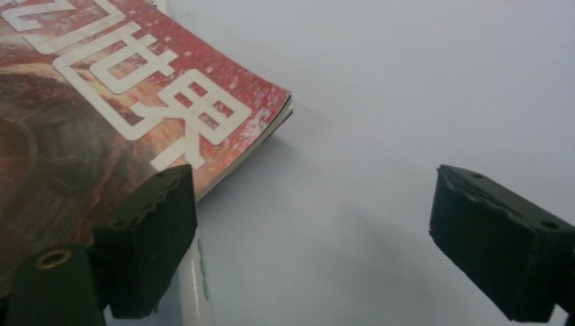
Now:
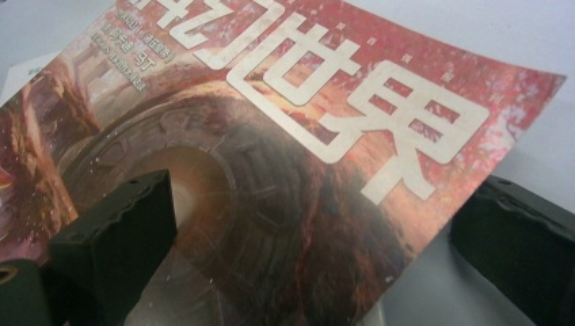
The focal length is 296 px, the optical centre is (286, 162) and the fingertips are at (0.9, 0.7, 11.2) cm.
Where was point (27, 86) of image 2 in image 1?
out of view
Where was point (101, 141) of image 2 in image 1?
out of view
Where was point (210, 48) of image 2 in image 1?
[43, 34]
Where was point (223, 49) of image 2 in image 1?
[56, 38]
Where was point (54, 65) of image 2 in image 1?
out of view
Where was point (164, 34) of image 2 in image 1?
out of view
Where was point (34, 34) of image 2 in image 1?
out of view
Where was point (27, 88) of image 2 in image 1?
out of view
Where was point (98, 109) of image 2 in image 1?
out of view
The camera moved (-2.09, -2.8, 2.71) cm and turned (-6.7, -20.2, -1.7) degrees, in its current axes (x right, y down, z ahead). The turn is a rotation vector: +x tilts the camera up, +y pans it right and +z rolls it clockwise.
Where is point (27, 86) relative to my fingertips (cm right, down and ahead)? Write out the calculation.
In image 1: out of view, so can't triangulate
Depth ≈ 14.6 cm
Right of the camera = (x - centre x) * depth / focal length = (27 - 286) * 14.6 / 296 = -12.8 cm
Down from the camera = (y - centre y) * depth / focal length = (86 - 162) * 14.6 / 296 = -3.7 cm
From the fingertips = (right, down, depth) - fingertips = (-12.8, -3.7, 14.6) - (0.9, 0.7, 11.2) = (-13.7, -4.4, 3.4) cm
Is that point where the fingertips would close? no
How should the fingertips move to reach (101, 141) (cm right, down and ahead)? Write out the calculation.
In image 1: out of view, so can't triangulate
Depth ≈ 11.9 cm
Right of the camera = (x - centre x) * depth / focal length = (101 - 286) * 11.9 / 296 = -7.4 cm
Down from the camera = (y - centre y) * depth / focal length = (141 - 162) * 11.9 / 296 = -0.8 cm
From the fingertips = (right, down, depth) - fingertips = (-7.4, -0.8, 11.9) - (0.9, 0.7, 11.2) = (-8.3, -1.5, 0.7) cm
Is that point where the fingertips would close? no
